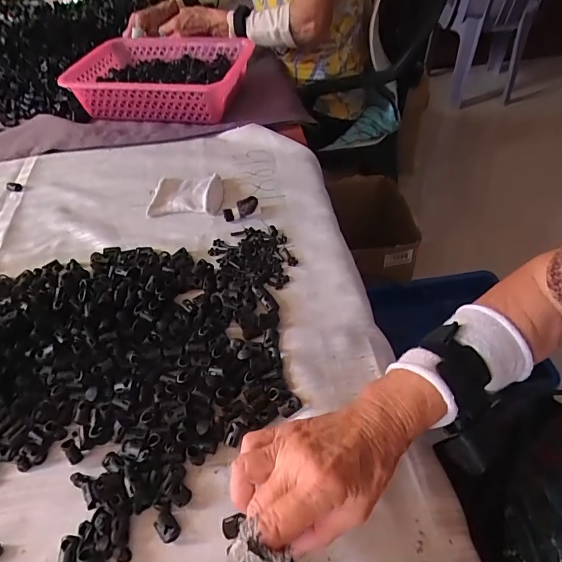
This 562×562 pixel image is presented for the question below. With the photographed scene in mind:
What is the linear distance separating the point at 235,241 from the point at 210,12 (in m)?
0.456

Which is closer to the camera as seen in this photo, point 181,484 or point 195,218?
point 181,484

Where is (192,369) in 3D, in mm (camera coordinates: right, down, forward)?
(-82, 82, 379)

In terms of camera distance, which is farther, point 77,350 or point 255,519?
point 77,350

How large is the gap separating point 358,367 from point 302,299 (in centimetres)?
9.2

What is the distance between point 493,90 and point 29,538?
130.7 cm

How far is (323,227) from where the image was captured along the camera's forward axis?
1.604ft

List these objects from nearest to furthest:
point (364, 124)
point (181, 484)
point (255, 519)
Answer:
point (255, 519)
point (181, 484)
point (364, 124)

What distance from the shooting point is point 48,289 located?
1.415 feet

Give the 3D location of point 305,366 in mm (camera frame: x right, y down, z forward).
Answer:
(23, 79, 380)

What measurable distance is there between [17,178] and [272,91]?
0.436 m

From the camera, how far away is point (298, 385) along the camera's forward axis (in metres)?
0.371

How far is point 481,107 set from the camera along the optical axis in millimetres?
1035

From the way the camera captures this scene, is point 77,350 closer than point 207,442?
No

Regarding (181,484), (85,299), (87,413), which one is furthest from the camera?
(85,299)

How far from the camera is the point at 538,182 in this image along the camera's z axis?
1.298 meters

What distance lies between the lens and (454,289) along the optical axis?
0.697m

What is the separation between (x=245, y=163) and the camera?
586mm

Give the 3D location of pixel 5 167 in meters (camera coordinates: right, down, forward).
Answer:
(-0.426, -0.175, 0.635)

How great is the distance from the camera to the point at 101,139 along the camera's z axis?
0.647 meters

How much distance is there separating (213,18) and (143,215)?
15.66 inches

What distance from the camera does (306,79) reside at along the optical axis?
2.312 feet

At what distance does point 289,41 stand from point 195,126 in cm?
19.5
